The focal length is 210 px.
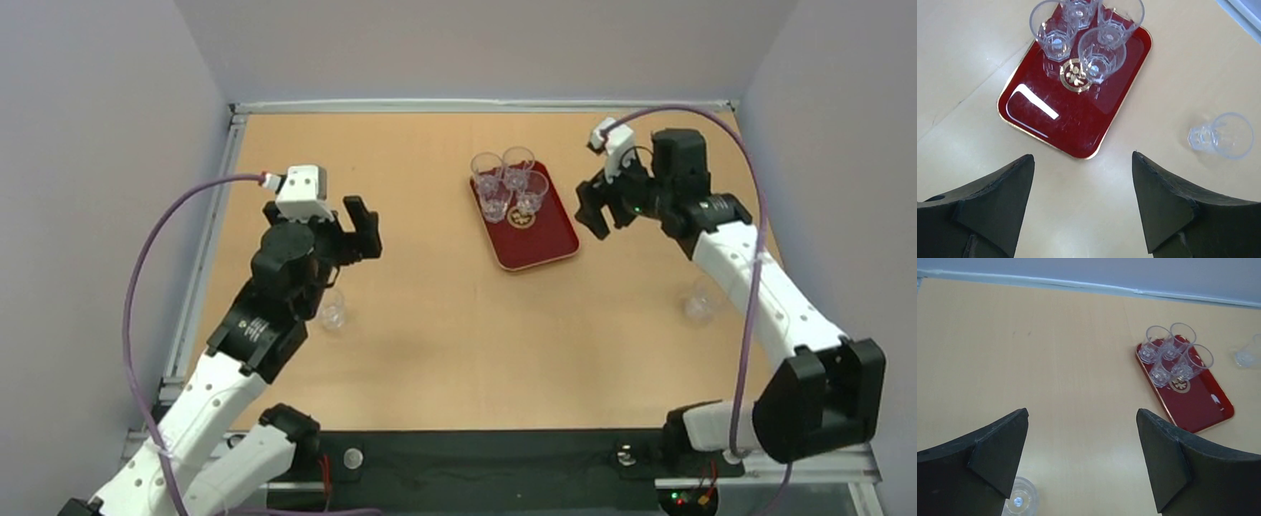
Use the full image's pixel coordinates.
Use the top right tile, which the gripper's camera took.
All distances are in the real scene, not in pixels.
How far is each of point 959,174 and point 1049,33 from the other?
25.7 cm

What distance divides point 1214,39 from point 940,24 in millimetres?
459

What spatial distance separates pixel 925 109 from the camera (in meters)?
0.32

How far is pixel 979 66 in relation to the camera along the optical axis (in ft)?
1.09

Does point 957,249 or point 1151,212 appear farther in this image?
point 1151,212

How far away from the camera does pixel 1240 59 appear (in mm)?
376

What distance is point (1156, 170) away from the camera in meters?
0.11

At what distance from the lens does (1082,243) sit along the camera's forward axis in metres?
0.32

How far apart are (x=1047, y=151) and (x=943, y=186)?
6.32 inches

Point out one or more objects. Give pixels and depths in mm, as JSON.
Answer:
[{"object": "dark red tray", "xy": [1062, 123], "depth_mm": 332}]

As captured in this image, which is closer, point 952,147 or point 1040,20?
point 952,147

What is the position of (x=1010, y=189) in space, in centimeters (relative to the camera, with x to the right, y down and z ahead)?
(-3.9, 2.9, 10.4)

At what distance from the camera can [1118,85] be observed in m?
0.35

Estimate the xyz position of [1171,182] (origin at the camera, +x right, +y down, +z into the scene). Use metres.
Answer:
(0.035, 0.022, 0.090)

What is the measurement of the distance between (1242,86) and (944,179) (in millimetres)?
512

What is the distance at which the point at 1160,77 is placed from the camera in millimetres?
358

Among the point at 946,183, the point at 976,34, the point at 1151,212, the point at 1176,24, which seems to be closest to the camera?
the point at 1151,212

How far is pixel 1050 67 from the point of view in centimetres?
33.8
